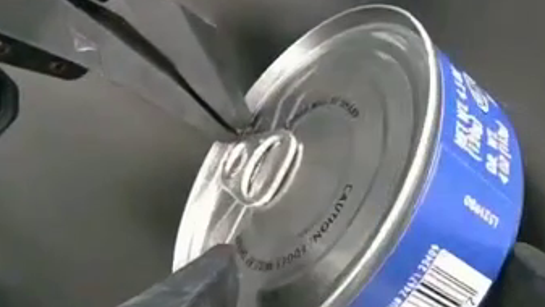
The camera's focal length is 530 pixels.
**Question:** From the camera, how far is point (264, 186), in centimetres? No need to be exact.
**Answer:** It's about 12 centimetres away.

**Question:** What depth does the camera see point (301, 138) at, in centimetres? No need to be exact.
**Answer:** The depth is 12 centimetres.

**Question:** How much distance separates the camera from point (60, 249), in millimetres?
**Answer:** It's roughly 229 millimetres from the lens.

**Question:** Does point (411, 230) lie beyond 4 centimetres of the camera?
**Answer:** yes

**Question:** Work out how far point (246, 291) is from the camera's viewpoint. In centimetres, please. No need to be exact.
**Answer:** Maybe 11 centimetres.

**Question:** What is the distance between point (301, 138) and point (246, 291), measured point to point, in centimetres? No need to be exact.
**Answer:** Somewhere around 4 centimetres.

